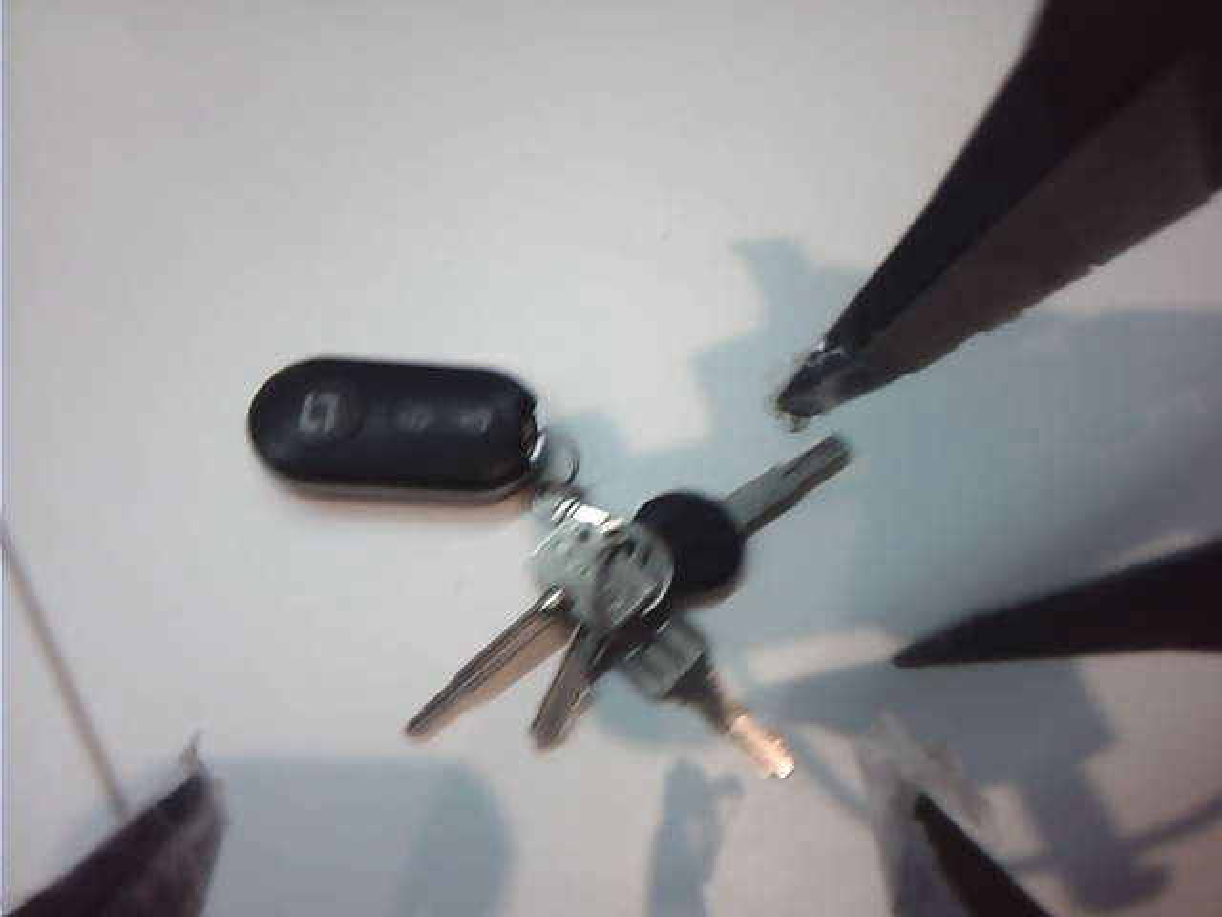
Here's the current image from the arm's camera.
Query: Tell me how wide the fob is.
Result: approx. 3 cm
Query: What's the biggest dimension of the fob?
Result: approx. 7 cm
